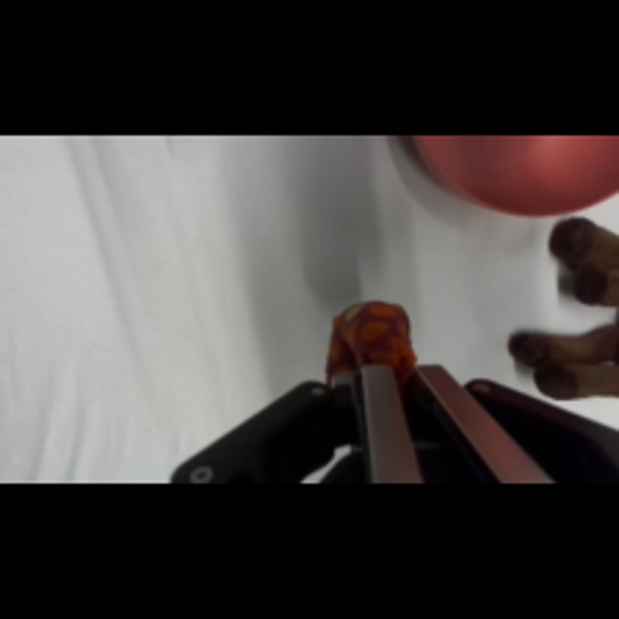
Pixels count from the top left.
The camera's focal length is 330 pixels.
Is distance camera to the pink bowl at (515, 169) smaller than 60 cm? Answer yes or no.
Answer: yes
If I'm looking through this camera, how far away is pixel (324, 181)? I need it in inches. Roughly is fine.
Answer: The depth is 10 in.
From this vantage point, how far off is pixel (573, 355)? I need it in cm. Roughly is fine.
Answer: Somewhere near 27 cm.
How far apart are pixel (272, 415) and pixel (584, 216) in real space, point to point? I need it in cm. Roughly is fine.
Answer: Roughly 30 cm.
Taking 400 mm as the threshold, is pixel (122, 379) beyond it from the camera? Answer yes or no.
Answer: no
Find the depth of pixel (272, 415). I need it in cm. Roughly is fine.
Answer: Somewhere near 10 cm.
